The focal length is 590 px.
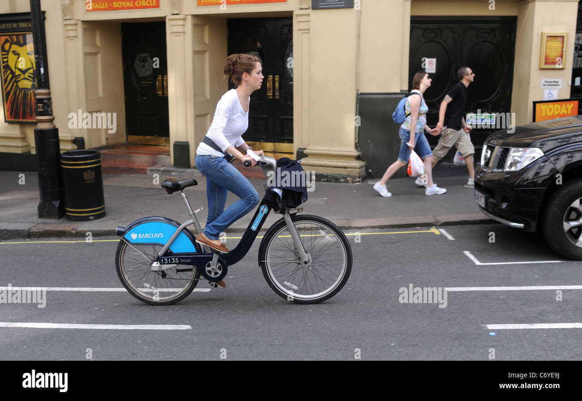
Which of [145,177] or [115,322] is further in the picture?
[145,177]

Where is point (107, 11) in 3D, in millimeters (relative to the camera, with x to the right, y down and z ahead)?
(-3736, -3854, 12031)

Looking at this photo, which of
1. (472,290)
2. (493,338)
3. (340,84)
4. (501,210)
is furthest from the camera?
(340,84)

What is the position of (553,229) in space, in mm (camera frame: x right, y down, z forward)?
(2730, 305, 6148)

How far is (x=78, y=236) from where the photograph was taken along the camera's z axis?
8.22m

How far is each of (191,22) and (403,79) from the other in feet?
13.9

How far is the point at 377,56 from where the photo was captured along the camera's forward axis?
10.2 metres

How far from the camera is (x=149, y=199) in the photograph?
985 cm

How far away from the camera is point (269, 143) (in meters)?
12.3

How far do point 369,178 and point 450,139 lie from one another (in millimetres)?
1717

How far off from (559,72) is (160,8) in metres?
7.54

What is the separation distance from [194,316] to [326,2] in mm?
6991

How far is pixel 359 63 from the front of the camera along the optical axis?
10.3m

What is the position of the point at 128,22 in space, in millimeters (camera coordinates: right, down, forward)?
(-3517, -3867, 12797)

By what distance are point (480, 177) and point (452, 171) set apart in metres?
4.07

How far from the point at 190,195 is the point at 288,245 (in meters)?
5.26

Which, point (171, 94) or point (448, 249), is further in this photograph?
point (171, 94)

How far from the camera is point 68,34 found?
1238cm

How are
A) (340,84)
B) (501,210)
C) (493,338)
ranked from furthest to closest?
1. (340,84)
2. (501,210)
3. (493,338)

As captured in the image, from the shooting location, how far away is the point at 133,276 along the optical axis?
5.32m

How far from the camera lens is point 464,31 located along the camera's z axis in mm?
10852

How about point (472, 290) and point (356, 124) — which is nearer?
point (472, 290)

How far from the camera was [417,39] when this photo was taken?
35.6 ft
